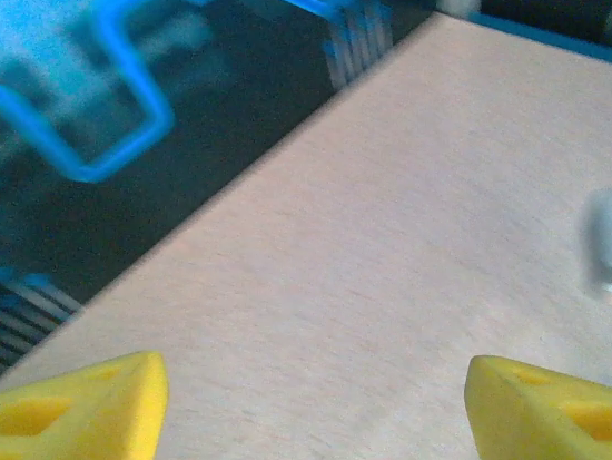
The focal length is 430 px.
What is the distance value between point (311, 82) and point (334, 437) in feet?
1.556

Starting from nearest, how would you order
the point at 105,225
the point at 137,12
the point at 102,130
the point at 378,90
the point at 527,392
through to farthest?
the point at 527,392
the point at 137,12
the point at 102,130
the point at 105,225
the point at 378,90

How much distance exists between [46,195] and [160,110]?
15.6cm

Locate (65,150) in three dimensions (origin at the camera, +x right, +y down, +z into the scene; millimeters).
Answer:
(-256, -84, 457)

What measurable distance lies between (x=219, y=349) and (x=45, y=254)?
0.231 meters

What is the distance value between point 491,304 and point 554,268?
0.080 meters

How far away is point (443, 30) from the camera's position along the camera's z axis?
733mm

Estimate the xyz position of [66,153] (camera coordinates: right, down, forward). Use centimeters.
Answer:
(-25.6, -8.2, 45.9)

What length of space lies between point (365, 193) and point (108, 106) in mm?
324

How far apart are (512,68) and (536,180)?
0.722 ft

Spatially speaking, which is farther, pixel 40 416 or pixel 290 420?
pixel 290 420

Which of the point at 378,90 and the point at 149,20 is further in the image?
the point at 378,90

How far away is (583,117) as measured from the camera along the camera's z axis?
1.838ft

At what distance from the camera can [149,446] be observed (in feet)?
0.288

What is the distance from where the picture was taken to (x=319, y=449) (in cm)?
41.6

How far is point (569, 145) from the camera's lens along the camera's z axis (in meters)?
0.541

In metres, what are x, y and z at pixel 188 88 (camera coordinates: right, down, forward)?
(-0.141, -0.170, 0.514)

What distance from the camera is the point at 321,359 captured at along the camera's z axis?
464 millimetres

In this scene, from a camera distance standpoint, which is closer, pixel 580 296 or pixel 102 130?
pixel 580 296

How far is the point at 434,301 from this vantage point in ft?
1.543

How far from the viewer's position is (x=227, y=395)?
46.6 centimetres

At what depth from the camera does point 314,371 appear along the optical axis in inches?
18.07

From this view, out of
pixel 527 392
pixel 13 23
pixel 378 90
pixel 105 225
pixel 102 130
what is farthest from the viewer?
pixel 378 90
